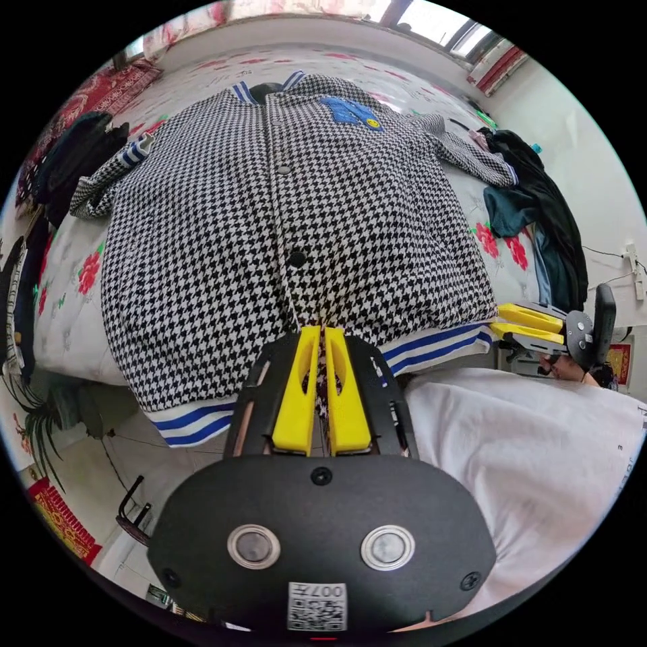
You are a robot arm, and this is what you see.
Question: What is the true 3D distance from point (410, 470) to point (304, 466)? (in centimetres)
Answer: 3

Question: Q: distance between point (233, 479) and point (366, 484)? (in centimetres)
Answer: 4

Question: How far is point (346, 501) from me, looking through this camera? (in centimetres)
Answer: 4

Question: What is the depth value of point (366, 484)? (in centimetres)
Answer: 4

